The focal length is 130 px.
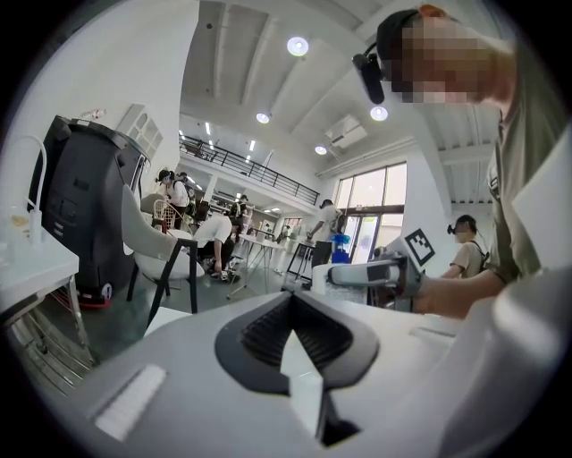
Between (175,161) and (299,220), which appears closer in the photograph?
(175,161)

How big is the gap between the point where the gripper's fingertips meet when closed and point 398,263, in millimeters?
166

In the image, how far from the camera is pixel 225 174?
16.372ft

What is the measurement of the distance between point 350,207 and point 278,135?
15.195ft

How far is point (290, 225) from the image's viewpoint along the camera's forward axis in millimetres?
6494

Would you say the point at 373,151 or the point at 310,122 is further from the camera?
the point at 310,122

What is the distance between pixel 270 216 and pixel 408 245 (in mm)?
6414

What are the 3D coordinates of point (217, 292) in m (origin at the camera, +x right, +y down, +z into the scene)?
(-0.753, 0.686, 1.246)

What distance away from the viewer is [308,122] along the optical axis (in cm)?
467.8

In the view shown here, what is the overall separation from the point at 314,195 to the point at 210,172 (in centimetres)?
486.3

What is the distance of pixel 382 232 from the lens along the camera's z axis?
388.9 centimetres

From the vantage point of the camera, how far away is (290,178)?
6.18 m

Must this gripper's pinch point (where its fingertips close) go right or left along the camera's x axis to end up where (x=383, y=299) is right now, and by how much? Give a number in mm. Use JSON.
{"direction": "right", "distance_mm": 155}

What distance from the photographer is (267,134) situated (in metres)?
5.35

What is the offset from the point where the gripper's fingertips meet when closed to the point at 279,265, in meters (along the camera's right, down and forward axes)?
(-0.251, 0.890, 3.236)

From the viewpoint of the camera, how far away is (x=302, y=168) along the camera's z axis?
20.759ft

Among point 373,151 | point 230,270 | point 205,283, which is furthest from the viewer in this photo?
point 373,151

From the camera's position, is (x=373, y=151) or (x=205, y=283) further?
(x=373, y=151)

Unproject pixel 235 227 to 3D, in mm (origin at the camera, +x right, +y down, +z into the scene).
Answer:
(-761, -8, 1842)

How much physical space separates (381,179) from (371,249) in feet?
8.65

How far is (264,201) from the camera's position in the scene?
20.490ft

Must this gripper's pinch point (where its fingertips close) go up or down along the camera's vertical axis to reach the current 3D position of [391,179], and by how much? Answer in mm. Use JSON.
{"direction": "up", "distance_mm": 1781}

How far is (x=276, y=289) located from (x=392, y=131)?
6.02m

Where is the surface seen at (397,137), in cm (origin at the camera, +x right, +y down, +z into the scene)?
(359.1, -302.0, 321.7)

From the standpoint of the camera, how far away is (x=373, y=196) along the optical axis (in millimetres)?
4473

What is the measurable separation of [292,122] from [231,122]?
264.1cm

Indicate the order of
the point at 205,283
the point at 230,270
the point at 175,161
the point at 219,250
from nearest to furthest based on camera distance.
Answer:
the point at 205,283 < the point at 219,250 < the point at 230,270 < the point at 175,161
